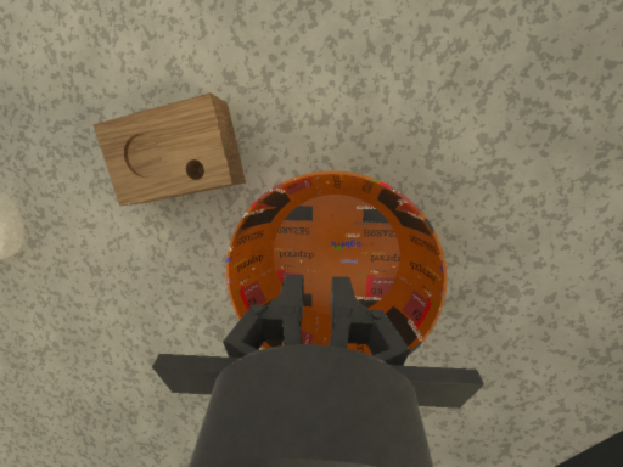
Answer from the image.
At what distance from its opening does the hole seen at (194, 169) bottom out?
18 millimetres
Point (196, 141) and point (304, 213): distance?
107 millimetres
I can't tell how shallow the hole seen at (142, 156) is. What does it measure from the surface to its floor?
4 millimetres
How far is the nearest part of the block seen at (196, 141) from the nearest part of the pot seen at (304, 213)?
36 millimetres
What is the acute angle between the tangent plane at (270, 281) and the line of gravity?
27 deg
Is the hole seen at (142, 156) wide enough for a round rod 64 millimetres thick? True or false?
false
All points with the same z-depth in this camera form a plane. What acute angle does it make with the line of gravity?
75 deg
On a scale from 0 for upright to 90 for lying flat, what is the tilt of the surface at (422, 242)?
13 deg
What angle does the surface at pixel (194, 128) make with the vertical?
90 deg
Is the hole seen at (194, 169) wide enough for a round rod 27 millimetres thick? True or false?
false
